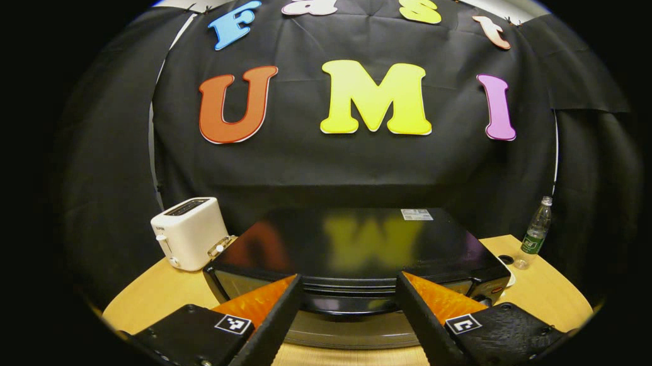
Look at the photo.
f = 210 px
1. Quick one: depth of pixel <341, 130>? (in cm)
51.7 cm
2. Quick one: depth of pixel <189, 209>? (in cm)
39.3 cm
3. Quick one: depth of pixel <394, 212>? (in cm)
27.9 cm
